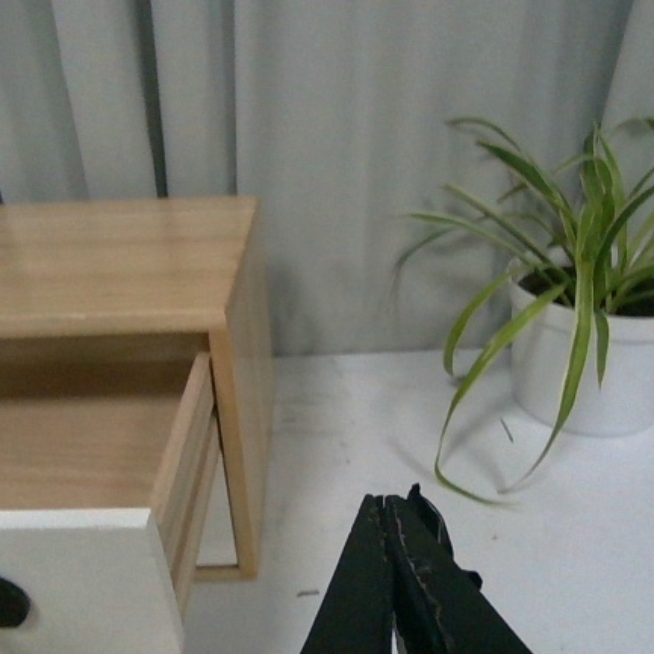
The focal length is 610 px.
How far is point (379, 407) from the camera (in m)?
0.63
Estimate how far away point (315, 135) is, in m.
0.58
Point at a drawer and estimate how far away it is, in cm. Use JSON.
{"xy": [58, 476], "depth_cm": 34.1}
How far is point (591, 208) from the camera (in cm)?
49.4
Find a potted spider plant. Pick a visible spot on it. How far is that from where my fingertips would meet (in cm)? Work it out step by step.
Where the fingertips would meet: pixel (356, 505), depth: about 10.0 cm
Potted spider plant: pixel (630, 326), depth: about 49.3 cm
Forward = object depth - fingertip depth = 49.3 - 10.0 = 39.3 cm
Right of the fingertips: about 25.6 cm
Down from the fingertips: about -5.9 cm
Distance = sqrt(forward^2 + right^2 + down^2) = sqrt(39.3^2 + 25.6^2 + (-5.9)^2) = 47.3 cm
